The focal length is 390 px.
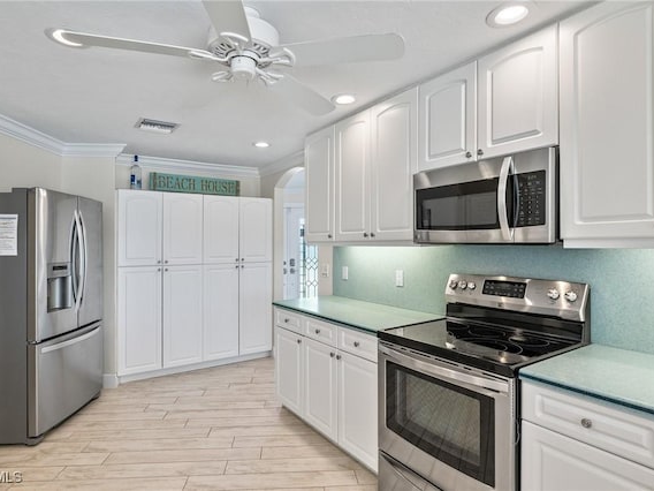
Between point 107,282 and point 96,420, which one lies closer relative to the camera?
point 96,420

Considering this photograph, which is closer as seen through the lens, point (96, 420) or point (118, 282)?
point (96, 420)

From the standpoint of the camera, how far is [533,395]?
1.55 m

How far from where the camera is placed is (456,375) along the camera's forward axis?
1.78m

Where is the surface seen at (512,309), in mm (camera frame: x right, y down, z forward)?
(999, 344, 2171)

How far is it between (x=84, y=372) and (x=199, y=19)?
3.03 m

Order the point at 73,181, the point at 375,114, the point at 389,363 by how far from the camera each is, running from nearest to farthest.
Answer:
the point at 389,363, the point at 375,114, the point at 73,181

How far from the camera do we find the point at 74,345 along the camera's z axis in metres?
3.15

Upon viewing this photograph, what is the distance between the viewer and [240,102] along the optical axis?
8.70 feet

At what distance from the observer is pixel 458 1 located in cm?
159

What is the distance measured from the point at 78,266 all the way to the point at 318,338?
2098 millimetres

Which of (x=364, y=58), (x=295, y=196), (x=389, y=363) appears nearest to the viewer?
(x=364, y=58)

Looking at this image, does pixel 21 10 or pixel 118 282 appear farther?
pixel 118 282

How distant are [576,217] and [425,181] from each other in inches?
32.5

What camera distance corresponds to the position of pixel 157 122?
310 cm

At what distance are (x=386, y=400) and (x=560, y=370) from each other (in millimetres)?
923

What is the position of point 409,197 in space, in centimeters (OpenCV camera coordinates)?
(50, -29, 244)

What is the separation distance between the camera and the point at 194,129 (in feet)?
10.8

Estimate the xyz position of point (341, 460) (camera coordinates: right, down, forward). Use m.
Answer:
(0.09, 1.40, 2.59)

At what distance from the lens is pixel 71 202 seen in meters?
3.10

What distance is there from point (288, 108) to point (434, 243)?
55.3 inches

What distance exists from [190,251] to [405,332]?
284 centimetres

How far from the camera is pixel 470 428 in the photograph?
175 centimetres
